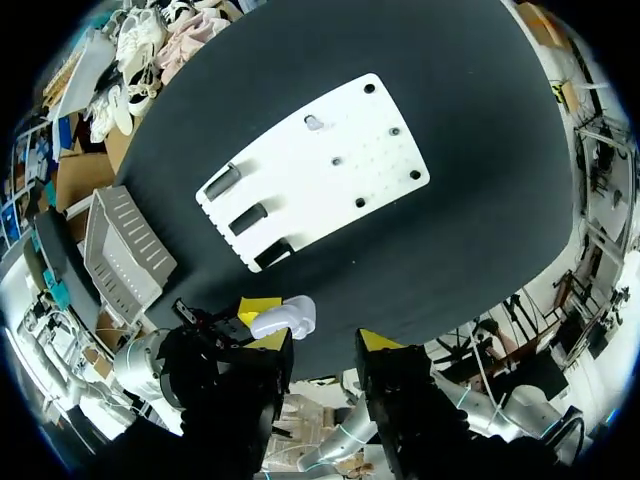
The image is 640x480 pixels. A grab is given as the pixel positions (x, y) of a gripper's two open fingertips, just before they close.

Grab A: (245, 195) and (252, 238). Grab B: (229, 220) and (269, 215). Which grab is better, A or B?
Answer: A

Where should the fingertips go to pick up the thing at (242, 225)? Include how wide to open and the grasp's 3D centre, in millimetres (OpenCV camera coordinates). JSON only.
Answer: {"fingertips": [[243, 202], [261, 226]], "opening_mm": 43, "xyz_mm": [-98, -50, 274]}

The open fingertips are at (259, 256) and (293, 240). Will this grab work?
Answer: No

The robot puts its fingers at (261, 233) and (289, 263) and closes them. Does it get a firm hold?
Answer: Yes

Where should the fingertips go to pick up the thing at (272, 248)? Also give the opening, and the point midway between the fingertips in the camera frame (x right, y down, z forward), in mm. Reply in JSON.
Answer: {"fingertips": [[267, 237], [286, 258]], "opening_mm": 42, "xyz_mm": [-68, -5, 297]}

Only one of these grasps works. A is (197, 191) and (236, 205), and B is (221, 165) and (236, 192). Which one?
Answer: B

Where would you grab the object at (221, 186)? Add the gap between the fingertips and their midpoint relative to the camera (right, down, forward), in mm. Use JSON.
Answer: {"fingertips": [[219, 167], [237, 192]], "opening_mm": 44, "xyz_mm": [-128, -95, 249]}

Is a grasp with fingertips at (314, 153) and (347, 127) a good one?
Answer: No

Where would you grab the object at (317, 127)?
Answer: [[305, 137], [324, 114]]

